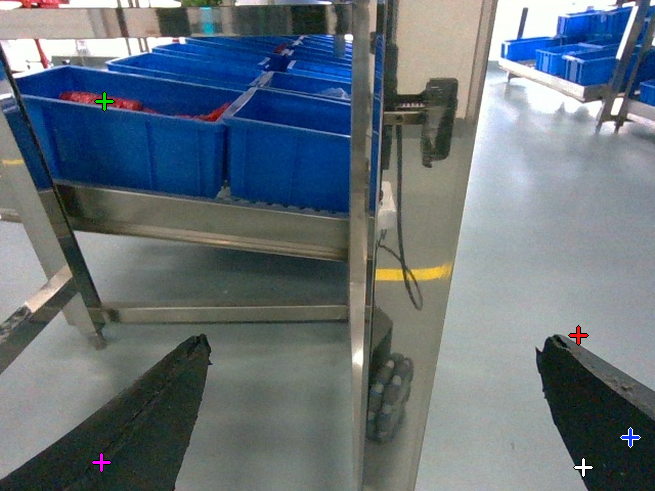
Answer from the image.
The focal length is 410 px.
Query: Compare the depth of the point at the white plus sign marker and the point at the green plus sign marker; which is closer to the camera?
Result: The point at the white plus sign marker, I think.
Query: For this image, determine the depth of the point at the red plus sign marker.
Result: About 975 mm from the camera.
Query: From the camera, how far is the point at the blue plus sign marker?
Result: 71 mm or so.
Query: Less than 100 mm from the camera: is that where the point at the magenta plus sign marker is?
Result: Yes
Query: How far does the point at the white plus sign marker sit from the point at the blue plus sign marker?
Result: Roughly 19 mm in a straight line.
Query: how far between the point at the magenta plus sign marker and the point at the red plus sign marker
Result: About 1112 mm, straight-line.
